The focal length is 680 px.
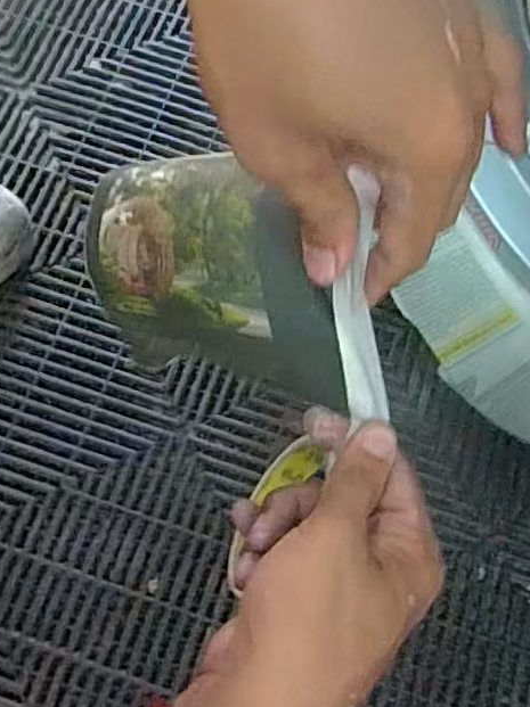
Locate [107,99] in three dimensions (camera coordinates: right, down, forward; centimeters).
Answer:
(-16.7, -27.0, 72.4)

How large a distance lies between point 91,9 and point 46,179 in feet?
0.725

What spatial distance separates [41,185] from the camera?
27.09 inches

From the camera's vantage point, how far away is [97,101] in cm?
72.6

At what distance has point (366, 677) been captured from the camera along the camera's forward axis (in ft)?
0.803

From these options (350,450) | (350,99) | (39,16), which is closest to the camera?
(350,99)

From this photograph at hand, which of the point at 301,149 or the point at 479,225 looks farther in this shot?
the point at 479,225

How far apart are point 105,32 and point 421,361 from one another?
0.500 meters

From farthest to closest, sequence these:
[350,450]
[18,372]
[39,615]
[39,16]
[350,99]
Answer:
[39,16]
[18,372]
[39,615]
[350,450]
[350,99]

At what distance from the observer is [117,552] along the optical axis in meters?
0.578

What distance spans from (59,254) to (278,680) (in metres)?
0.523

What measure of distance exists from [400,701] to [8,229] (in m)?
0.536

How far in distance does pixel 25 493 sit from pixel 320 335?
1.301ft

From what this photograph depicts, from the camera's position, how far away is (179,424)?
617mm

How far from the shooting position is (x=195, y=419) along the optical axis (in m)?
0.619

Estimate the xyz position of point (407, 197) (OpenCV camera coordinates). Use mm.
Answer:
(46, -50, 215)

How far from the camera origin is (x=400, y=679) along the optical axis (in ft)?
1.820

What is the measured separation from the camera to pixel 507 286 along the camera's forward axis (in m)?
0.488

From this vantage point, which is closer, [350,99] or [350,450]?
[350,99]

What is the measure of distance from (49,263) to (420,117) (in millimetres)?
530

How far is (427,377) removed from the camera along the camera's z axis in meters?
0.638

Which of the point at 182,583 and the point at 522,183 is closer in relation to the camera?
the point at 522,183

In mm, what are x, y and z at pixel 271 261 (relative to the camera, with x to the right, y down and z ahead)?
(3, -39, 287)
